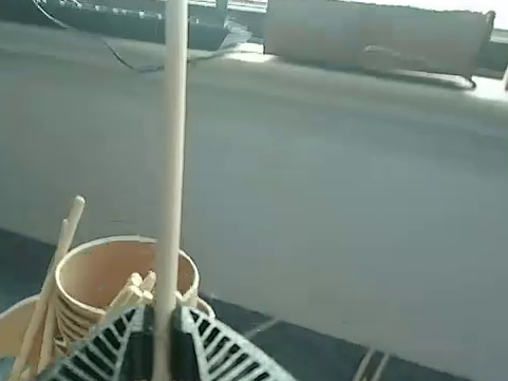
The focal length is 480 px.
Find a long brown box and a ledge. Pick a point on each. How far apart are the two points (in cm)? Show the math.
Long brown box: at (375, 34), depth ≈ 42.5 cm
Ledge: at (443, 92), depth ≈ 41.0 cm
Difference across the image ≈ 7.6 cm
Depth difference = 42.5 - 41.0 = 1.5 cm
Distance = sqrt(difference across the image^2 + depth difference^2) = sqrt(7.6^2 + 1.5^2) = 7.7 cm
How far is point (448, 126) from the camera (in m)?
0.447
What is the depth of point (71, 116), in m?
0.629
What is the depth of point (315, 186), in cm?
52.0
